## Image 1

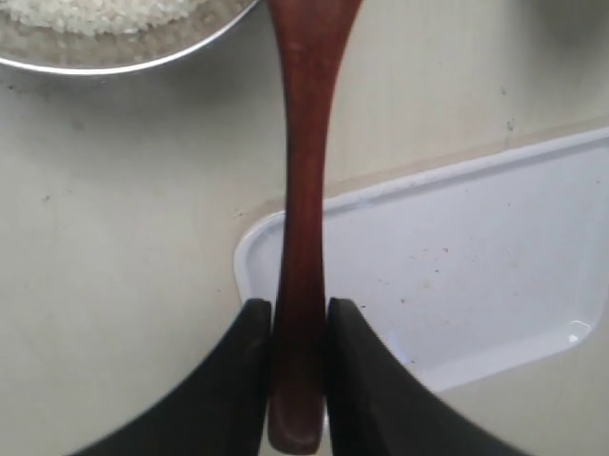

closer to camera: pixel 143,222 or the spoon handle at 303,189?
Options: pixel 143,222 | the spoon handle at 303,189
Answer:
the spoon handle at 303,189
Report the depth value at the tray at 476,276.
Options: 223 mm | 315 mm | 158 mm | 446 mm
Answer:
315 mm
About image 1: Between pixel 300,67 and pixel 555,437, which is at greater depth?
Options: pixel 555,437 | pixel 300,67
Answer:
pixel 555,437
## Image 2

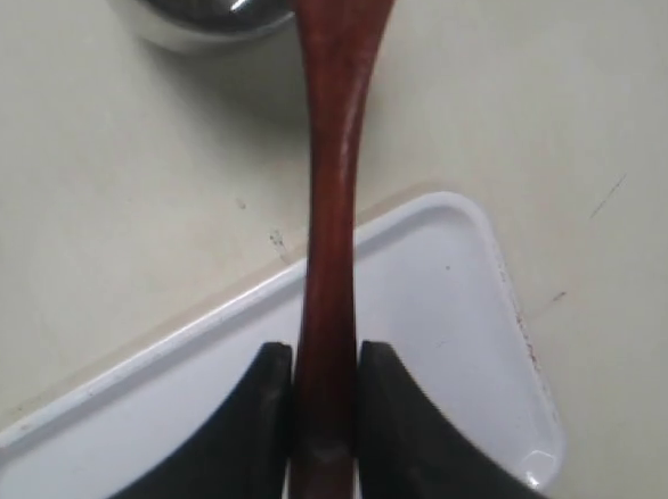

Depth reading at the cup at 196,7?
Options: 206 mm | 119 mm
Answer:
206 mm
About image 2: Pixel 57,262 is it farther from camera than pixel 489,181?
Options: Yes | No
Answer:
No
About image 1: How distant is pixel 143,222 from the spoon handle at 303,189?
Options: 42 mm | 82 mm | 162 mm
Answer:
162 mm
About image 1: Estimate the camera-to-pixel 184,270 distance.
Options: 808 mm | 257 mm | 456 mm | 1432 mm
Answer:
257 mm
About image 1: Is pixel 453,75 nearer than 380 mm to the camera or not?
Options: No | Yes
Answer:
Yes
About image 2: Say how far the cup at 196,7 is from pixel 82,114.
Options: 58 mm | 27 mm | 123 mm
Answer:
58 mm
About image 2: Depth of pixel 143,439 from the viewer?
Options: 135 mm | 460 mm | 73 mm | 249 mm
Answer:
249 mm
